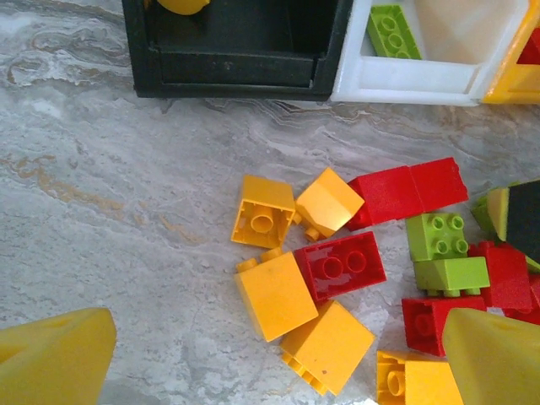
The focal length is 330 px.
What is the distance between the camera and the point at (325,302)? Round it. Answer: 0.19 metres from the camera.
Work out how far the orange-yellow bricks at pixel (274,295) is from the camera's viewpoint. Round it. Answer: About 0.18 metres.
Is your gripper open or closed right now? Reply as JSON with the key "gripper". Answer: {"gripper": "open"}
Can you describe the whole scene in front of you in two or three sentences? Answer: Red, green and orange-yellow toy building bricks lie loose on a grey, marble-patterned surface. Along the top edge are a black bin, a white bin and an orange-yellow bin, with pieces visible inside them. My two yellow gripper fingers show at the lower left and lower right.
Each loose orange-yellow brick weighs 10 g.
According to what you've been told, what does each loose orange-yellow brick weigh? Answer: 10 g each
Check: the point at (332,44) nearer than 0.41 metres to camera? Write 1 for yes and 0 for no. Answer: 1
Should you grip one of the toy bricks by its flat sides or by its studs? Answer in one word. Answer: Sides
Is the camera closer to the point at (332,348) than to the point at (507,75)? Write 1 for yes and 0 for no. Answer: 1
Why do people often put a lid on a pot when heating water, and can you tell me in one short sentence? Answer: A lid traps heat, so the water boils faster.
